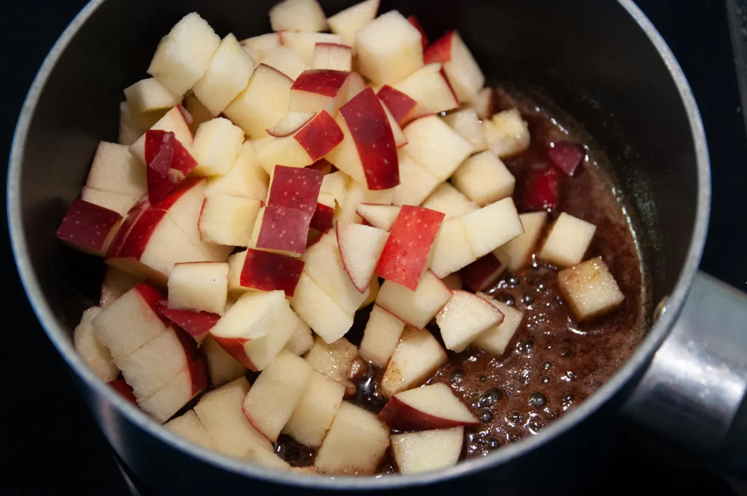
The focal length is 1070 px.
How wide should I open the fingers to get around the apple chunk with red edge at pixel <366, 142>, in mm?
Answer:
approx. 17 millimetres
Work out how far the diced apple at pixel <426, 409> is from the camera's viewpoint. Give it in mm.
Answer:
approx. 259 millimetres
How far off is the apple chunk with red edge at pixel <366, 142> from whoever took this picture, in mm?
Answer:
approx. 269 millimetres
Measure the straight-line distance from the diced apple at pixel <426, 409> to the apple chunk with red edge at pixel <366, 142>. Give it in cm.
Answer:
approx. 6.8 centimetres
